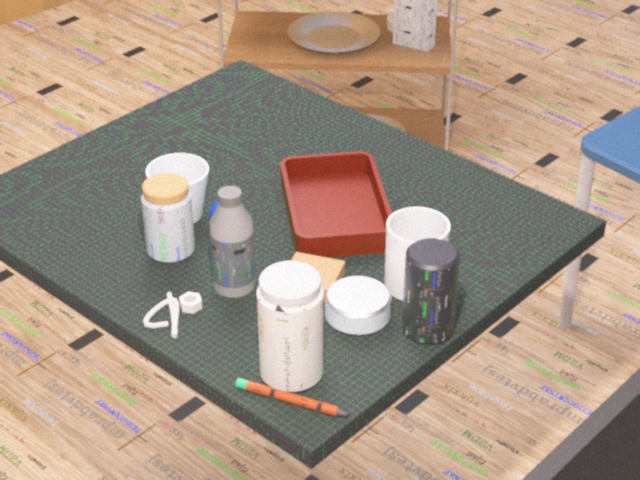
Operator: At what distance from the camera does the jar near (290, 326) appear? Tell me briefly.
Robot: The depth is 1.41m.
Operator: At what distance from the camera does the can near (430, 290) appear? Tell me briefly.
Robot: The depth is 1.49m.
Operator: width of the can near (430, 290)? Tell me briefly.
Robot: That'd be about 0.06m.
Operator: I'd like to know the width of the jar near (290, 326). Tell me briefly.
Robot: It's about 0.07m across.
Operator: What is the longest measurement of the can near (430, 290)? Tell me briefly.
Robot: About 0.13m.
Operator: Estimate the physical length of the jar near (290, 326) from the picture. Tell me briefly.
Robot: Probably 0.16m.
